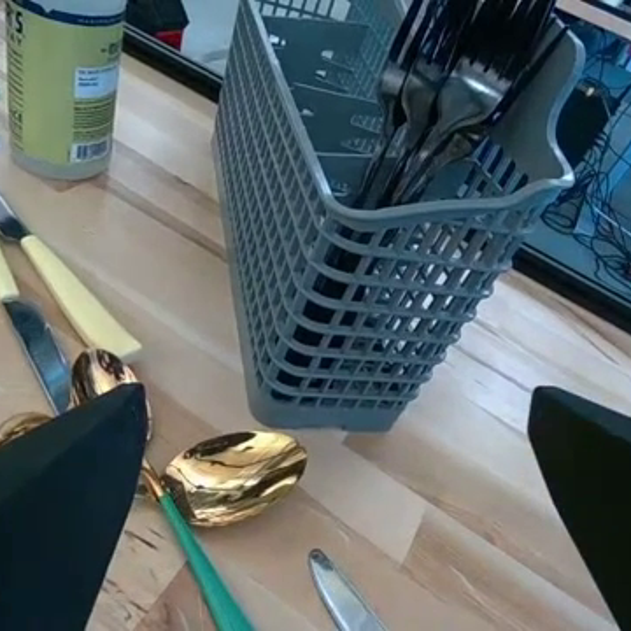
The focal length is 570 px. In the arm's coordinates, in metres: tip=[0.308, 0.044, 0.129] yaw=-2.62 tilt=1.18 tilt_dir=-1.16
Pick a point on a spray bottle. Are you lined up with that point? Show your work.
Spray bottle: pixel (69, 79)
Going straight down, the gripper lands: below the image
Error right in the image: about -0.129 m
Error up in the image: about 0.282 m
Image right, in the arm's axes = (cos(yaw), sin(yaw)) = (cos(-2.62), sin(-2.62)) = (-0.867, -0.498)
Image up, in the arm's axes = (-sin(yaw), cos(yaw)) = (0.498, -0.867)
Move = error right * image right + error up * image up = -0.129 * (-0.867, -0.498) + 0.282 * (0.498, -0.867) = (0.252, -0.180) m
New position = tip + move = (0.308, 0.044) + (0.252, -0.180) = (0.560, -0.136) m
Distance to move = sqrt(0.252^2 + (-0.180)^2) = 0.310 m
Lined up (within 0.02 m)? 0.310 >= 0.02, so no
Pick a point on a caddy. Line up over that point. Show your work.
Caddy: pixel (372, 230)
Going straight down, the gripper lands: below the image
Error right in the image: about 0.028 m
Error up in the image: about 0.109 m
Image right, in the arm's axes = (cos(yaw), sin(yaw)) = (cos(-2.62), sin(-2.62)) = (-0.867, -0.498)
Image up, in the arm's axes = (-sin(yaw), cos(yaw)) = (0.498, -0.867)
Move = error right * image right + error up * image up = 0.028 * (-0.867, -0.498) + 0.109 * (0.498, -0.867) = (0.030, -0.108) m
New position = tip + move = (0.308, 0.044) + (0.030, -0.108) = (0.338, -0.064) m
Distance to move = sqrt(0.030^2 + (-0.108)^2) = 0.112 m
Lined up before the move (within 0.02 m)? 0.112 >= 0.02, so no
